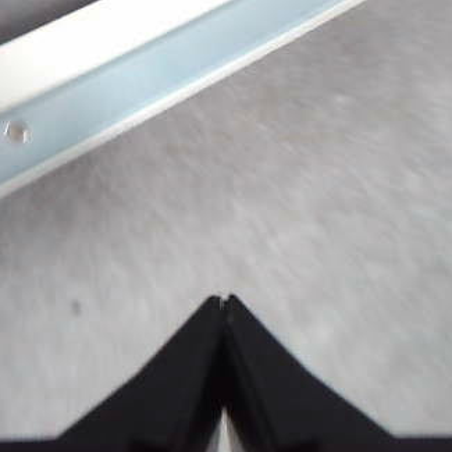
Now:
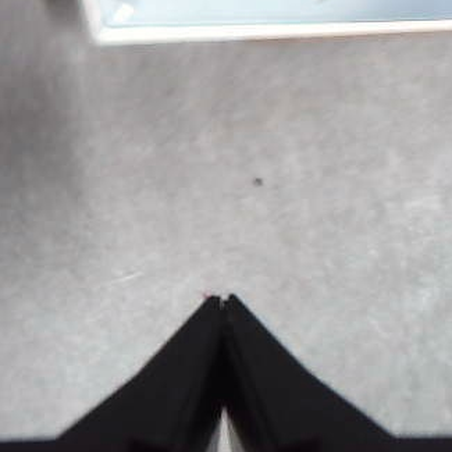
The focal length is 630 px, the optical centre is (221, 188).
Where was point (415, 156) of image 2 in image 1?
[270, 190]
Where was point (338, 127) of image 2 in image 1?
[160, 205]
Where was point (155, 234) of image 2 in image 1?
out of view
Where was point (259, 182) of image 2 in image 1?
[78, 307]
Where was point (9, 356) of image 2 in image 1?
out of view
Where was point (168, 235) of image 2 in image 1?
out of view
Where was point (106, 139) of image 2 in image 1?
out of view
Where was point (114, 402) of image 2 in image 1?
on the gripper
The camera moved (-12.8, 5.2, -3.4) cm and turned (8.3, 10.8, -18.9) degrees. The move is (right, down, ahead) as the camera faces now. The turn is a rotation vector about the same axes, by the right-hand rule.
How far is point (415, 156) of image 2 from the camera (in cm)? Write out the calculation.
Match in image 1: (270, 190)
Lens distortion: small
Without the rotation = (270, 190) rotated by (-8.3, -10.8, 18.9) degrees = (134, 277)
Disparity in x = 134 - 415 = -281 px
Pixels from centre = 134 - 221 = -87 px
Depth = (focal length * move right - pixels from centre * move ahead) / disparity = (630 * (-12.8) - (-87) * (-3.4)) / (-281) = (-8064 - 295.8) / (-281) = -8359.8 / (-281) = 29.8 cm
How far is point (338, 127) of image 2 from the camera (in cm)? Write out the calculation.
Match in image 1: (160, 205)
Lens distortion: small
Without the rotation = (160, 205) rotated by (-8.3, -10.8, 18.9) degrees = (19, 256)
Disparity in x = 19 - 338 = -319 px
Pixels from centre = 19 - 221 = -202 px
Depth = (focal length * move right - pixels from centre * move ahead) / disparity = (630 * (-12.8) - (-202) * (-3.4)) / (-319) = (-8064 - 686.8) / (-319) = -8750.8 / (-319) = 27.4 cm
